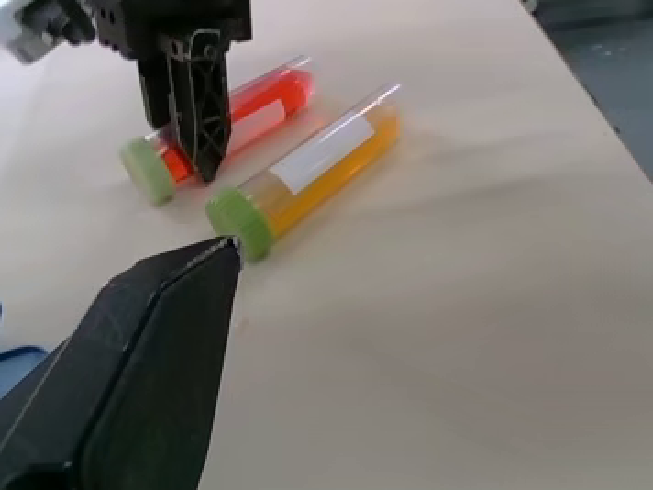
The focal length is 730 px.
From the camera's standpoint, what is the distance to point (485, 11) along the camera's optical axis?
0.463m

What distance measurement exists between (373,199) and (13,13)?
0.594 ft

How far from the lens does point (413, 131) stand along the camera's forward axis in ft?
1.257

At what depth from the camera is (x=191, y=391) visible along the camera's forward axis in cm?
8.6

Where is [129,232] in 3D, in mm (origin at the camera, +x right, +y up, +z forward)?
(-97, 7, 379)

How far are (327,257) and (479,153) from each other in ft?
0.315

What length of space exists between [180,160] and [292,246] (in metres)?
0.085

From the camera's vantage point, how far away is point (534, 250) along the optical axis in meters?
0.298

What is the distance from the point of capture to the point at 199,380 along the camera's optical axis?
0.088 meters

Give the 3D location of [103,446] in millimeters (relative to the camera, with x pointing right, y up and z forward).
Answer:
(-19, -17, 65)

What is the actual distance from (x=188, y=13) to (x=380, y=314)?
6.33 inches

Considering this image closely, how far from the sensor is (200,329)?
0.293 feet

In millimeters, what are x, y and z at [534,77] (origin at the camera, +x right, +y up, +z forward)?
(116, 94, 394)

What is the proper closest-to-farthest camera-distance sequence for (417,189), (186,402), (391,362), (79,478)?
(79,478) < (186,402) < (391,362) < (417,189)

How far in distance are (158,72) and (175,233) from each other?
78mm

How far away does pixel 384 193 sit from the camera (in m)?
0.351

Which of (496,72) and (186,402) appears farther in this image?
(496,72)

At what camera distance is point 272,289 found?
32.2cm

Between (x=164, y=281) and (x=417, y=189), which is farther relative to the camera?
(x=417, y=189)

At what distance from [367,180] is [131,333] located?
293 millimetres

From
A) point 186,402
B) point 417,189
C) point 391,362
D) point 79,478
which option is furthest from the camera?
point 417,189

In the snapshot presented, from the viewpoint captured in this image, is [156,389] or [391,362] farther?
[391,362]

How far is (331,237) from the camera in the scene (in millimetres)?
337
